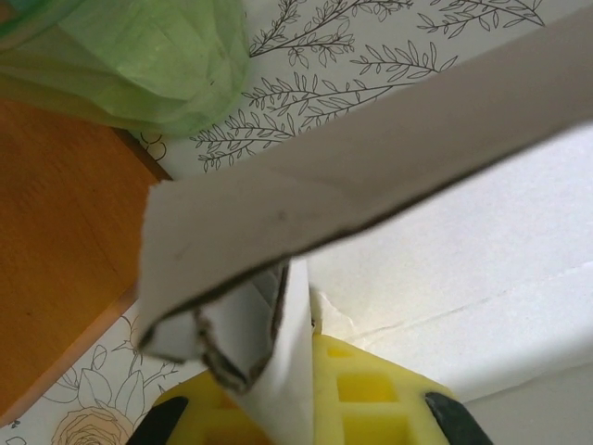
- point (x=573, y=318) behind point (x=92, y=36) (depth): 56 mm
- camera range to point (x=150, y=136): 149 mm
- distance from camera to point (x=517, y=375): 125 mm
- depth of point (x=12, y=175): 137 mm
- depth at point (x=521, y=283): 116 mm
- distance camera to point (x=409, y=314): 113 mm
